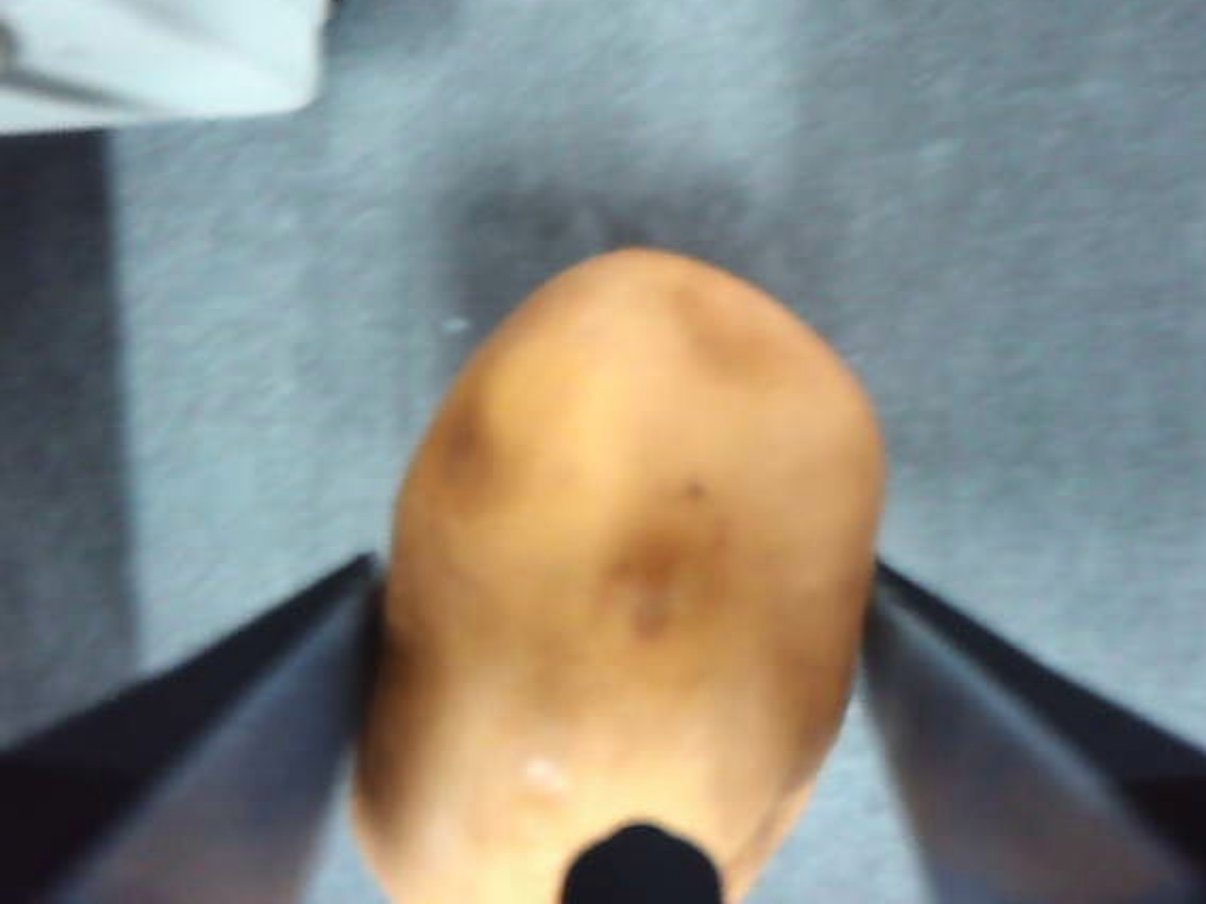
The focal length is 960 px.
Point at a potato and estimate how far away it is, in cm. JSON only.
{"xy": [628, 579], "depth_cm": 9.3}
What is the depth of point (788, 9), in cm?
15.0
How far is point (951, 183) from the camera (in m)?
0.148
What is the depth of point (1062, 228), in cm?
14.6
